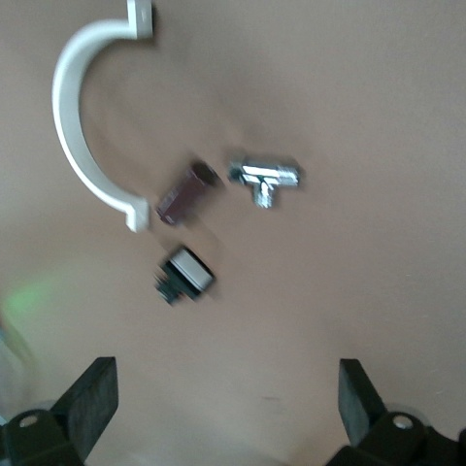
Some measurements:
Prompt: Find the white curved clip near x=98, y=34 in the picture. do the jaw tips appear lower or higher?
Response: In the picture, the jaw tips appear lower than the white curved clip near x=98, y=34.

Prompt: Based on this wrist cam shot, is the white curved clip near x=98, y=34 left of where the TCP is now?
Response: Yes.

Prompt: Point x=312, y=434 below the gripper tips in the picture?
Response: Yes.

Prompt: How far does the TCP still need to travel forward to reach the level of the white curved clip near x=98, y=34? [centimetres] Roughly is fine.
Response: Around 16 centimetres forward.

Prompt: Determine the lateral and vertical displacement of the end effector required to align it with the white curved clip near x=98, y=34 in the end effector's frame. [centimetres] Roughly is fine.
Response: Move the gripper 12 centimetres left and 22 centimetres up.

